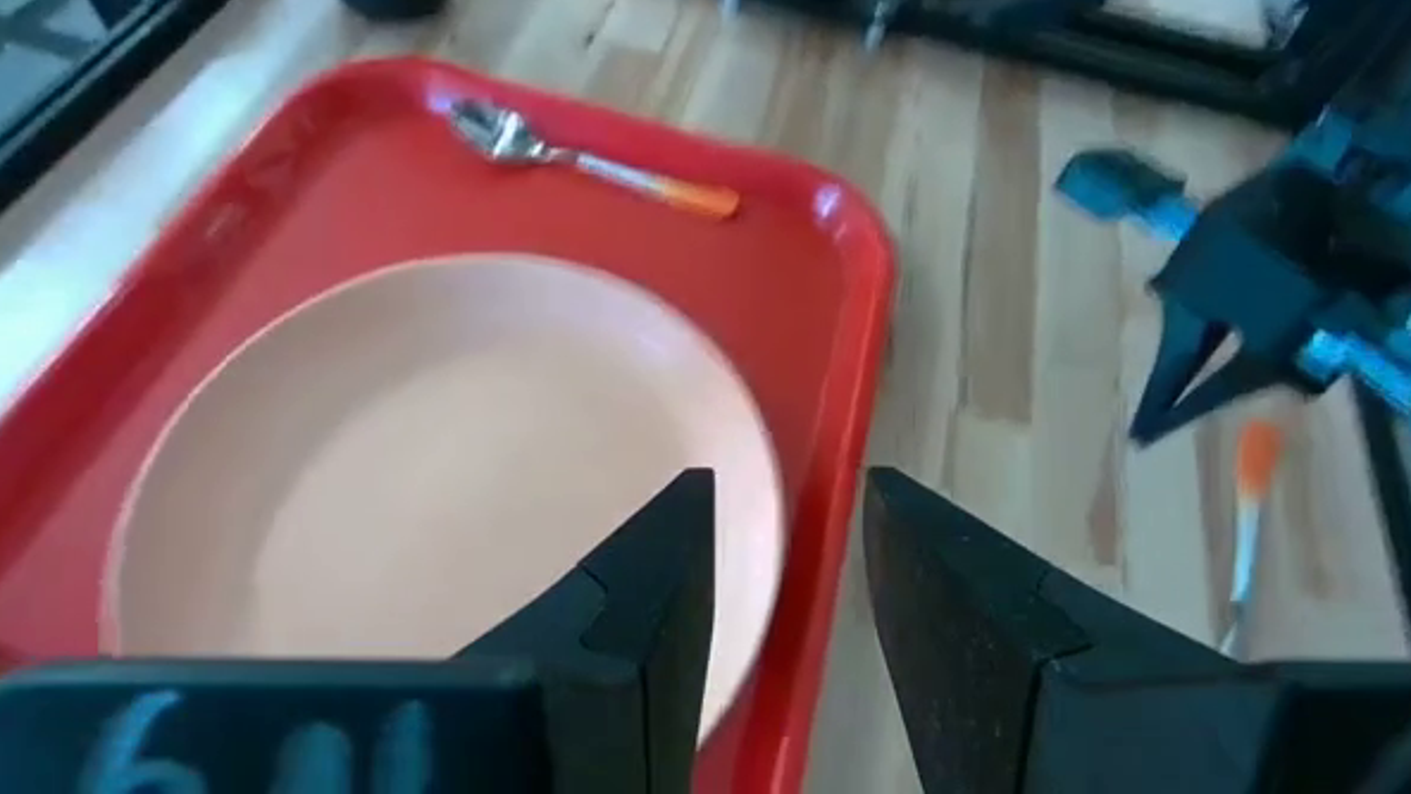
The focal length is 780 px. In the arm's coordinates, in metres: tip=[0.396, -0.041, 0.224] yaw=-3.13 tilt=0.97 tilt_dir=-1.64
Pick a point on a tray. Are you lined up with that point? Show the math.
Tray: pixel (353, 189)
Where the gripper would land if it went straight down: (687, 765)
Offset right in the image ≈ -0.197 m
Offset up in the image ≈ 0.287 m
Image right, in the arm's axes = (cos(yaw), sin(yaw)) = (cos(-3.13), sin(-3.13)) = (-1.000, -0.012)
Image up, in the arm's axes = (-sin(yaw), cos(yaw)) = (0.012, -1.000)
Move = offset right · image right + offset up · image up = -0.197 · (-1.000, -0.012) + 0.287 · (0.012, -1.000) = (0.200, -0.285) m
New position = tip + move = (0.396, -0.041) + (0.200, -0.285) = (0.596, -0.326) m
Length of the move = √(0.200² + (-0.285)²) = 0.348 m
Lined up (within 0.02 m)? 0.348 ≥ 0.02, so no
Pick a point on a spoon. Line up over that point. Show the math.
Spoon: pixel (496, 129)
Where the gripper would land if it went straight down: (687, 765)
Offset right in the image ≈ -0.122 m
Offset up in the image ≈ 0.330 m
Image right, in the arm's axes = (cos(yaw), sin(yaw)) = (cos(-3.13), sin(-3.13)) = (-1.000, -0.012)
Image up, in the arm's axes = (-sin(yaw), cos(yaw)) = (0.012, -1.000)
Move = offset right · image right + offset up · image up = -0.122 · (-1.000, -0.012) + 0.330 · (0.012, -1.000) = (0.126, -0.329) m
New position = tip + move = (0.396, -0.041) + (0.126, -0.329) = (0.522, -0.370) m
Length of the move = √(0.126² + (-0.329)²) = 0.352 m
Lined up before moving (within 0.02 m)? 0.352 ≥ 0.02, so no
